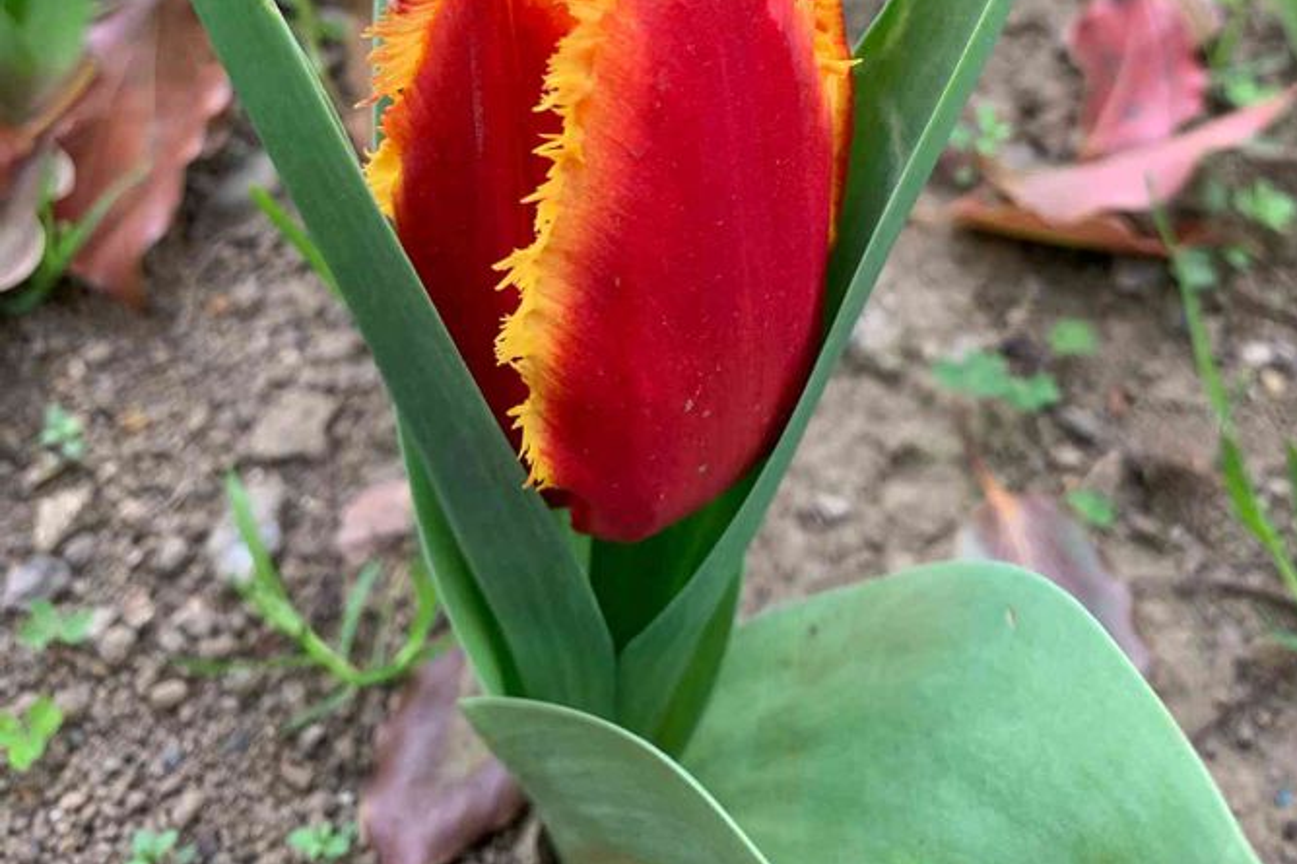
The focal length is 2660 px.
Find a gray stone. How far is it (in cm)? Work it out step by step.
Position in the image: (265, 519)
Edges: (220, 579), (276, 474)
Size in the image = √((276 − 220)² + (579 − 474)²) = 119 px
Real size ≈ 1.5 cm
Depth = focal length × real size ÷ size in the image = 2660 × 1.5 ÷ 119 = 33.5 cm
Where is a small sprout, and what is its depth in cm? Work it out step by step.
Position in the image: (998, 381)
Edges: (936, 365), (1061, 397)
Size in the image = √((1061 − 936)² + (397 − 365)²) = 129 px
Real size ≈ 1.7 cm
Depth = focal length × real size ÷ size in the image = 2660 × 1.7 ÷ 129 = 35.1 cm
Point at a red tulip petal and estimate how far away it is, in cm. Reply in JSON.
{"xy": [674, 226], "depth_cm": 22.1}
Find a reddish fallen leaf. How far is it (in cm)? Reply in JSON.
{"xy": [140, 132], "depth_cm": 36.7}
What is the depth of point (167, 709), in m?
0.320
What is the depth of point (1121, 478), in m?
0.350
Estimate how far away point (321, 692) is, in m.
0.322
